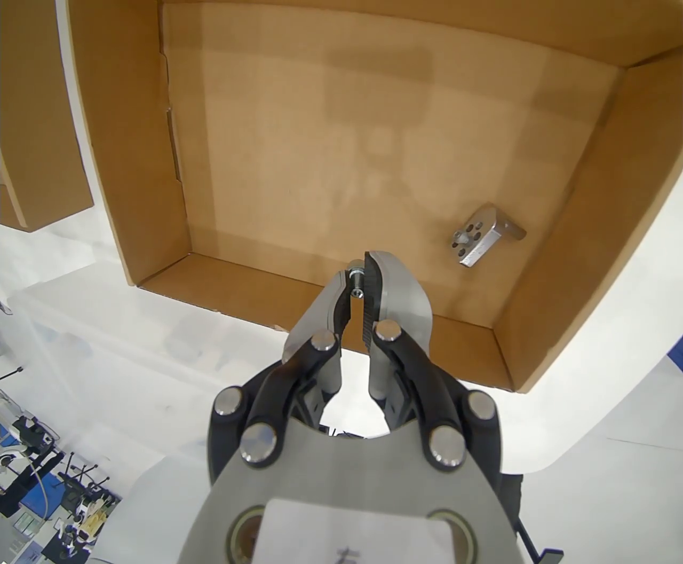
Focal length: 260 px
Report the point-to-point distance between the small bolt located at (357, 285) and pixel (208, 194).
About 17.5 cm, straight-line.
Report the point-to-point distance between pixel (316, 540) and pixel (515, 180).
About 20.9 cm, straight-line.
Report the point-to-point distance between pixel (380, 313) and pixel (592, 524).
About 269.3 cm, straight-line.
Report the point-to-point distance between pixel (357, 242) and pixel (148, 482).
About 52.4 cm, straight-line.
Taking pixel (357, 242) as the reference, how far behind it is pixel (592, 524) in depth?
I'd say 124.6 cm.
Tell me how far into the scene the small bolt located at (357, 285) sits, measured from the camera.
It's about 12.7 cm away.
Assess if pixel (316, 540) is at a larger distance from the camera than pixel (148, 482).
No.
